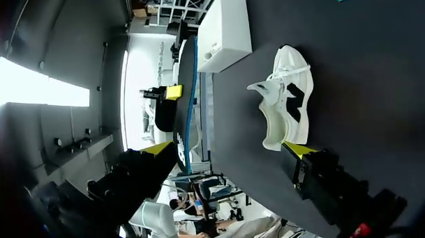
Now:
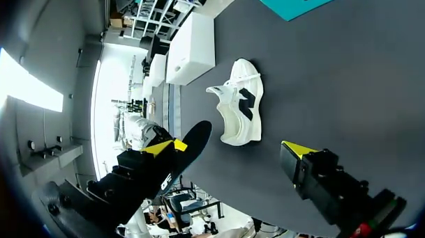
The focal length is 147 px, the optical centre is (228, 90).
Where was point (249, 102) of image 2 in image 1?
[297, 101]
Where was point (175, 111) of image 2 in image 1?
[207, 100]
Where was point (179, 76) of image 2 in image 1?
[210, 63]
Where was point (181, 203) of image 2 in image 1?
[210, 189]
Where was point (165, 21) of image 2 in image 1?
[190, 5]
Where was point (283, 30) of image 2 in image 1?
[335, 13]
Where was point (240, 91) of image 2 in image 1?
[287, 87]
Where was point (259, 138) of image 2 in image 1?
[305, 142]
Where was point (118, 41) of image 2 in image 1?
[144, 30]
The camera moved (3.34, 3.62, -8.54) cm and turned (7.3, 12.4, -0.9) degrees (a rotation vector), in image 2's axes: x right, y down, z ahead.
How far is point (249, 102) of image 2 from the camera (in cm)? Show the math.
Same point in image 1: (297, 101)
Lens distortion: too large to triangulate
Depth by eye ~ 44.5 cm
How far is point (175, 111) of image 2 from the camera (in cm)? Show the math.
Same point in image 1: (207, 100)
Lens distortion: small
With the camera's turn undone = (207, 100) rotated by (-7.3, -12.4, 0.9) degrees = (172, 120)
Parallax in y = 120 - 111 = 9 px, too small to triangulate
Depth by eye ~ 112.7 cm
